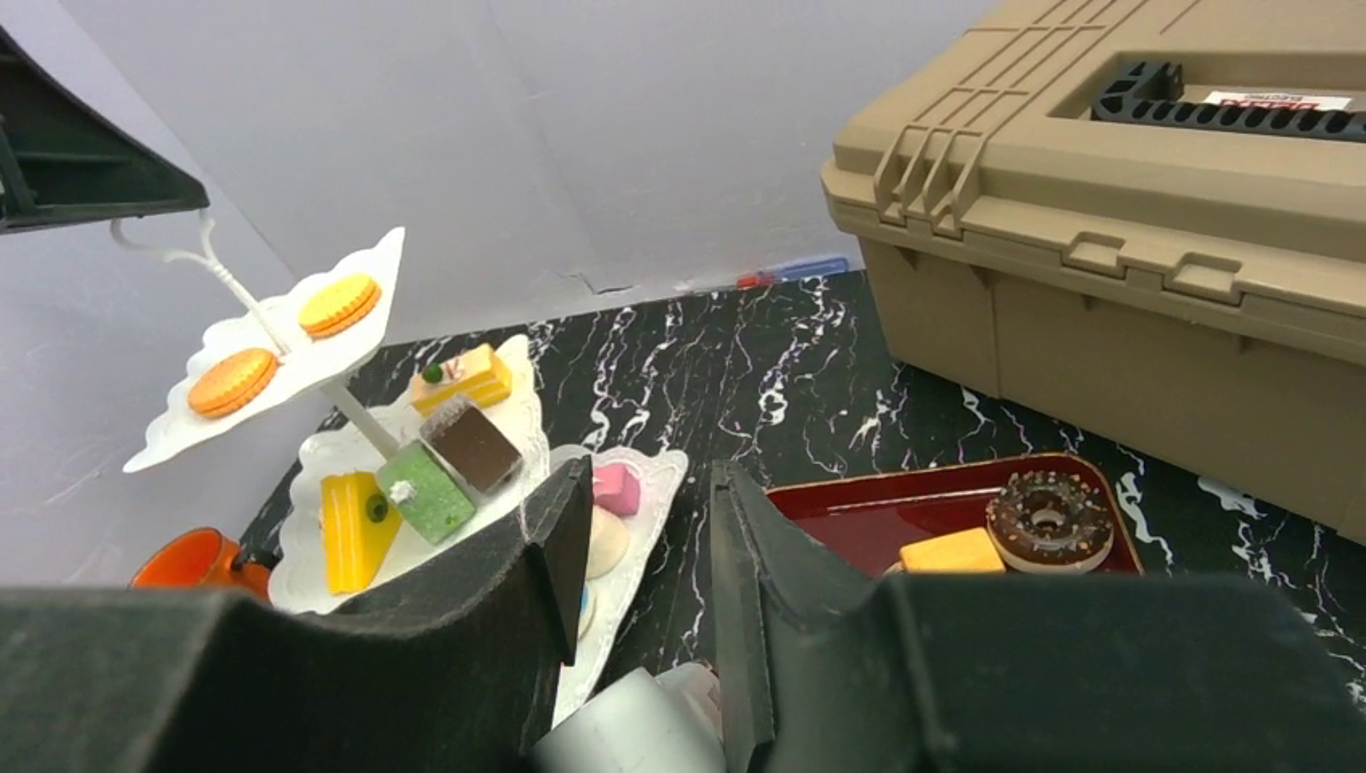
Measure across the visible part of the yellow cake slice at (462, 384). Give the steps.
Physical size ~ 7.1 cm
Edges: (414, 406), (504, 367)
Size in pixels = sqrt((504 - 414)**2 + (406 - 367)**2) = 98 px
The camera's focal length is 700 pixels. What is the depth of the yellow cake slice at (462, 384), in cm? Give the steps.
Distance = focal length * physical size / size in pixels = 700 * 7.1 / 98 = 50.7 cm
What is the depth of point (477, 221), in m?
0.795
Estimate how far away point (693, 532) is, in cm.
9.9
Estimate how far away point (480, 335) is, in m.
0.868
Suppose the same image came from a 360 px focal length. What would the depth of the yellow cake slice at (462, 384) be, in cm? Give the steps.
Distance = focal length * physical size / size in pixels = 360 * 7.1 / 98 = 26.1 cm
